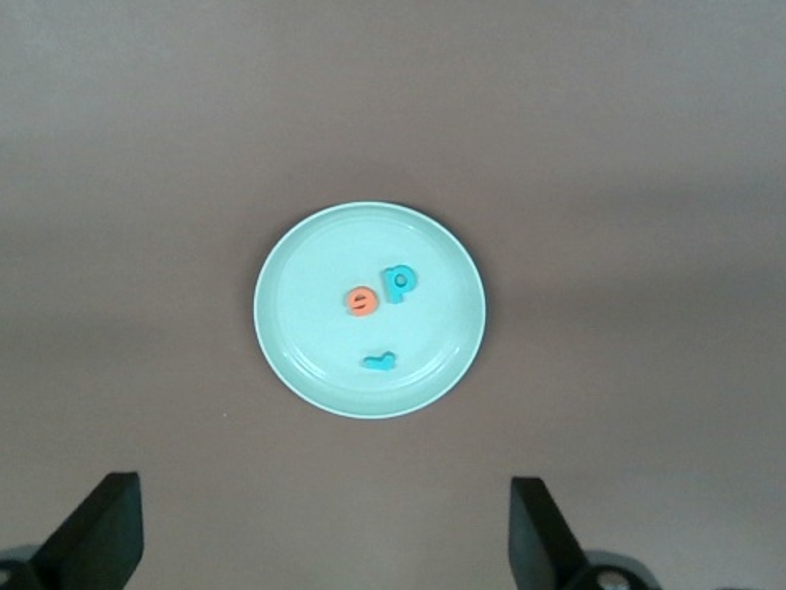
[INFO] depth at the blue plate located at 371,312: 0.557 m
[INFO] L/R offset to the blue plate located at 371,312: Right: 0.013 m
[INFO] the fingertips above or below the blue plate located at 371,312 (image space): Below
